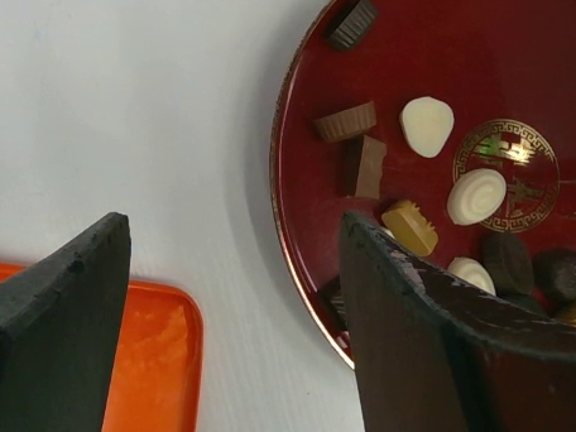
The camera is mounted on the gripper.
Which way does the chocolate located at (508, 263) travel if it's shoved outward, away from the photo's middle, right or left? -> right
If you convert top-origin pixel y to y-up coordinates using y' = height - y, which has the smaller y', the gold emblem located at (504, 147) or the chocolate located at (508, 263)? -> the chocolate
